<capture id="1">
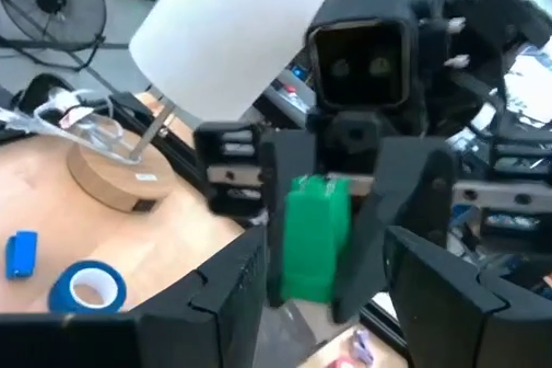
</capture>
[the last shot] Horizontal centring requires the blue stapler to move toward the right.
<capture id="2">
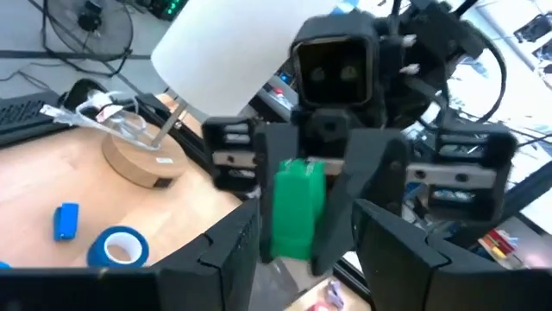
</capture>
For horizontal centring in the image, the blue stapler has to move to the right.
